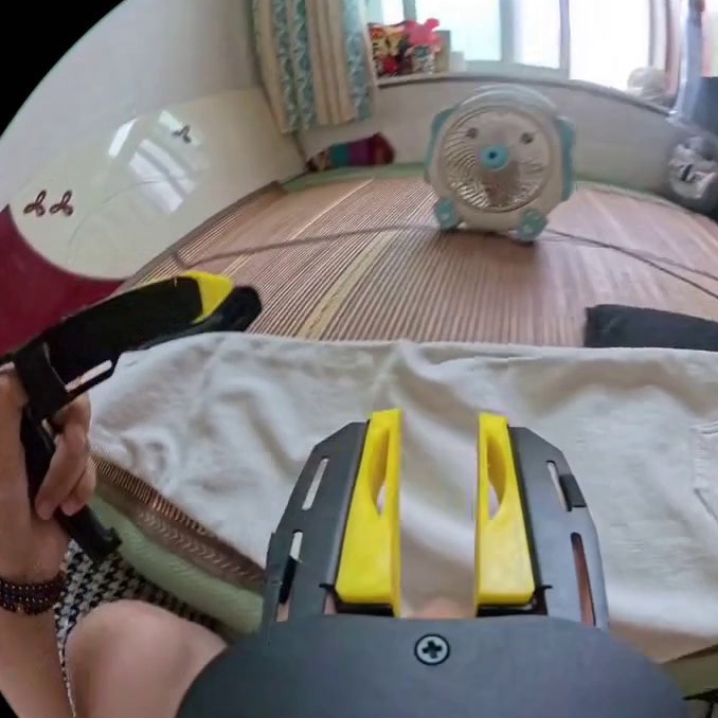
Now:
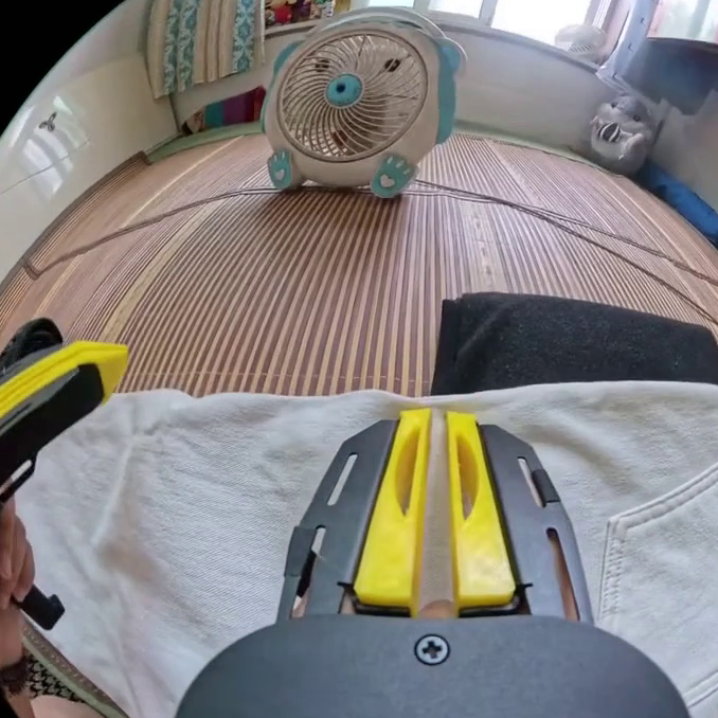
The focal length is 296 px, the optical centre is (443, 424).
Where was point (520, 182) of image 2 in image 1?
[617, 227]
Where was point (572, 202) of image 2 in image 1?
[660, 244]
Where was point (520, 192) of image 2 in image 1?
[619, 236]
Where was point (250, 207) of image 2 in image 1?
[420, 239]
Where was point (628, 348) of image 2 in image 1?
[701, 343]
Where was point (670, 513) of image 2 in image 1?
out of view
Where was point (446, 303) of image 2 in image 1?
[586, 312]
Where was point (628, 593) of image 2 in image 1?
[709, 467]
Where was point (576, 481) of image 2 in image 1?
[672, 403]
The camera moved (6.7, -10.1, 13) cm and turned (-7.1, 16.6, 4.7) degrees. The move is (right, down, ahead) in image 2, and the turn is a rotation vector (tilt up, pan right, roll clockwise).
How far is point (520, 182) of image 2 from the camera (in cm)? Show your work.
In image 1: (617, 227)
Lens distortion: too large to triangulate
Estimated depth ≈ 48.7 cm
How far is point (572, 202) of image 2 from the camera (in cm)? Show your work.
In image 1: (660, 244)
Lens distortion: too large to triangulate
Estimated depth ≈ 48.2 cm
